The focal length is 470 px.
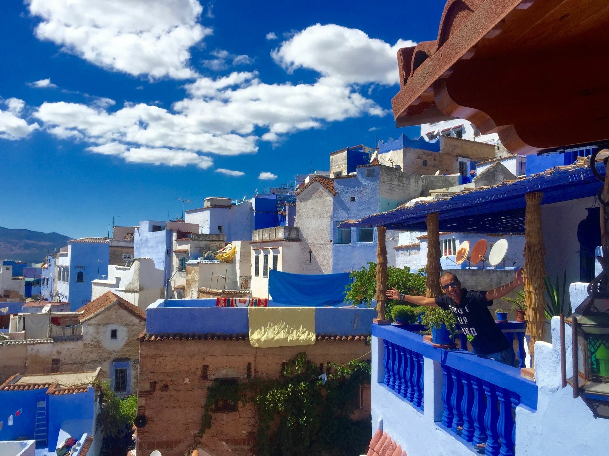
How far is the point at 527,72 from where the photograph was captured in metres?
1.91

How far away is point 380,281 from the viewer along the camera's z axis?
26.4 feet

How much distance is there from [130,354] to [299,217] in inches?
496

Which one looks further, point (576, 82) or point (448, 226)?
point (448, 226)

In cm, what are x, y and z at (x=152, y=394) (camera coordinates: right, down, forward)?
(-365, 399, 1134)

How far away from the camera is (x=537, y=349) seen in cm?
361

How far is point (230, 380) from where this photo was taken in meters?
11.8

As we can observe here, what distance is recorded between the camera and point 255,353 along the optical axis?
39.1 ft

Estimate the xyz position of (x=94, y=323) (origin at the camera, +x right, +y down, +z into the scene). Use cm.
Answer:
(-1090, 497, 2458)

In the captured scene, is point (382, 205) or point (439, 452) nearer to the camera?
point (439, 452)

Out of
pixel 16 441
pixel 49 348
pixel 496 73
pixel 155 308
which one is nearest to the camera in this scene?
pixel 496 73

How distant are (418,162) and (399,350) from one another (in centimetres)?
2984

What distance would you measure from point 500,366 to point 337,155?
3681cm

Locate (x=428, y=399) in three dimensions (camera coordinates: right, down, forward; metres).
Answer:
(1.38, 1.91, 5.25)

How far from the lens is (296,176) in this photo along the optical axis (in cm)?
4946

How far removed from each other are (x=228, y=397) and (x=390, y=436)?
6.05m

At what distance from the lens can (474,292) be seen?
5.09 meters

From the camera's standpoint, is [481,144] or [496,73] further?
[481,144]

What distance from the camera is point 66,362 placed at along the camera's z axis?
2385cm

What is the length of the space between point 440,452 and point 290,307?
735 centimetres

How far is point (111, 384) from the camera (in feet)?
81.9

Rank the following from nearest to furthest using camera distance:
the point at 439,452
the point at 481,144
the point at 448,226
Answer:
the point at 439,452 < the point at 448,226 < the point at 481,144

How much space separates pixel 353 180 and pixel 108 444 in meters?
18.6
